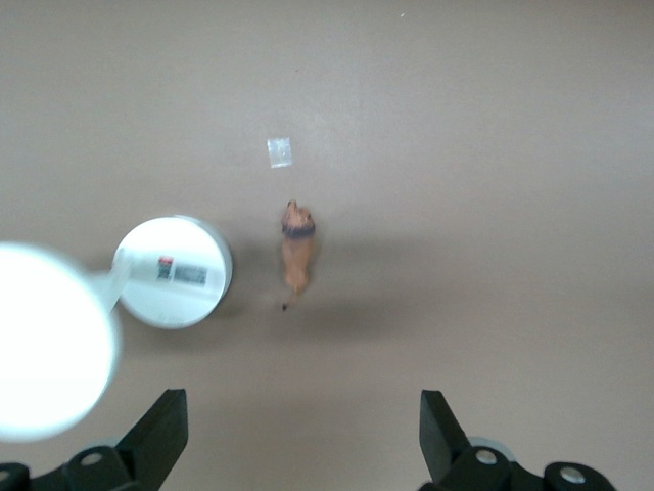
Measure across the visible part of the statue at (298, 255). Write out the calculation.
Actual size: about 3.0 cm
Edges: (282, 255), (312, 255)
Size in the image = 312 - 282 = 30 px
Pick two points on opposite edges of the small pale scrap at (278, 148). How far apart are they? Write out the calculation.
Actual size: about 3.2 cm
Edges: (277, 137), (281, 166)
Size in the image = sqrt((281 - 277)^2 + (166 - 137)^2) = 29 px
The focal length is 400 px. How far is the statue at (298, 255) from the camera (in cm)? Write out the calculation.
Distance = focal length * actual size / size in the image = 400 * 3.0 / 30 = 40.0 cm
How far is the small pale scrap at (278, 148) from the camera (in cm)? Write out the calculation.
Distance = focal length * actual size / size in the image = 400 * 3.2 / 29 = 44.1 cm
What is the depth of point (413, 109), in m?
0.434
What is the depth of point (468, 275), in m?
0.470
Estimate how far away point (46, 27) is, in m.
0.400
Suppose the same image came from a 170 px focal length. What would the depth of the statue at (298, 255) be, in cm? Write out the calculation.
Distance = focal length * actual size / size in the image = 170 * 3.0 / 30 = 17.0 cm
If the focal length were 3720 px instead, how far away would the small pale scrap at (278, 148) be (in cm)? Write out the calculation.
Distance = focal length * actual size / size in the image = 3720 * 3.2 / 29 = 410.5 cm
